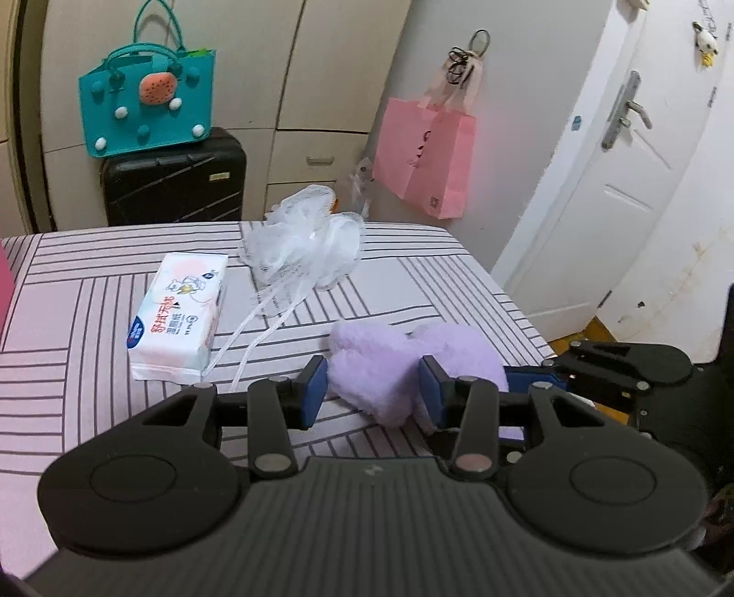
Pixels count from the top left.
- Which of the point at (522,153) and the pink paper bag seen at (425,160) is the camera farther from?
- The pink paper bag seen at (425,160) is deeper.
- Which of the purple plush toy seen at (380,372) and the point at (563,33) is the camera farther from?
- The point at (563,33) is deeper.
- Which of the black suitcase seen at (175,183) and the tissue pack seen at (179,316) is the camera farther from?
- The black suitcase is deeper.
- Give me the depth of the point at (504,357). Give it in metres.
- It's roughly 0.238 metres from the lens.
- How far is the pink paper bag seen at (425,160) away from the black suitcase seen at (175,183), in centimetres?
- They're about 59.6 centimetres apart.
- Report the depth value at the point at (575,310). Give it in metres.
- It's about 1.212 metres away.
